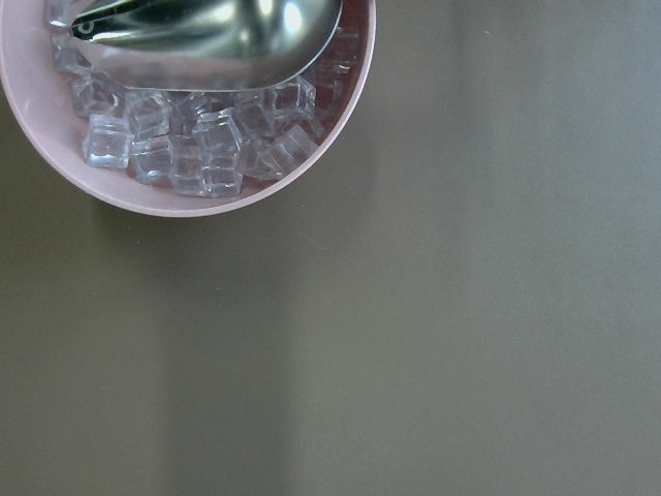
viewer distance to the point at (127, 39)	25cm
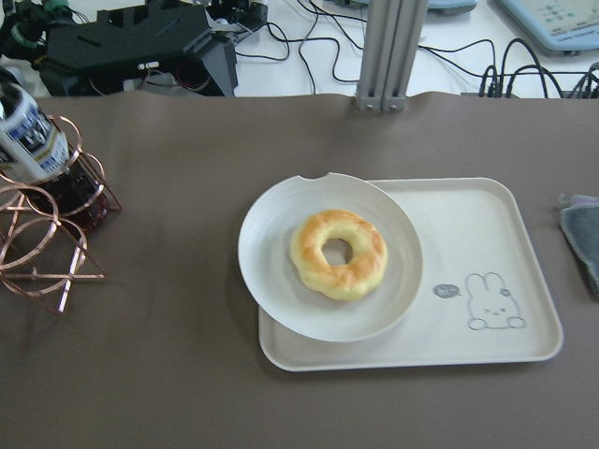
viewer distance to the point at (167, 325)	49cm
